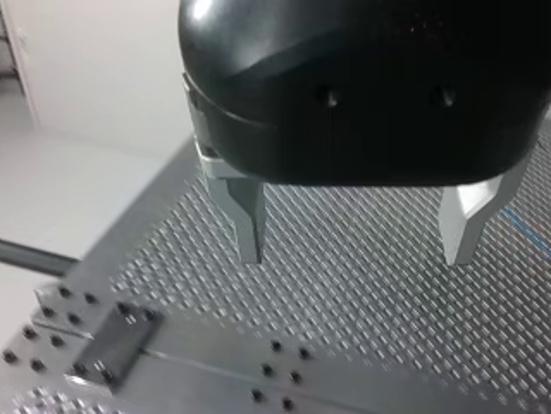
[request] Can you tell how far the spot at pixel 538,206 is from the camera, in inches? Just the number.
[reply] 30.1
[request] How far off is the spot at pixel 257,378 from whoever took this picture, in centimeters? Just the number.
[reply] 51.6
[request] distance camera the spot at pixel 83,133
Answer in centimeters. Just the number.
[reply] 209.8
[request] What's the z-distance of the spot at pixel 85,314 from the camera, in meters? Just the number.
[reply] 0.571
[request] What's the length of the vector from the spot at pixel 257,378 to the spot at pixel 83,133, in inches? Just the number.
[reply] 70.6
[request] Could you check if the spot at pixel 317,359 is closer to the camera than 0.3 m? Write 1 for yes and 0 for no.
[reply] 0
